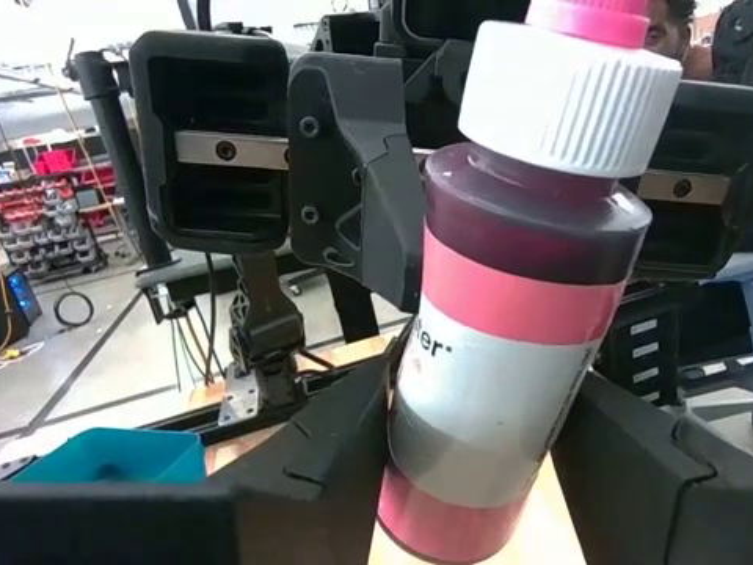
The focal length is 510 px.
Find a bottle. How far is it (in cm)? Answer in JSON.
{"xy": [535, 220], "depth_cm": 6.6}
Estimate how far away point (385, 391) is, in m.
0.091
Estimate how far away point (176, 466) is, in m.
0.497
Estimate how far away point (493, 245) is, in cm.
6.9
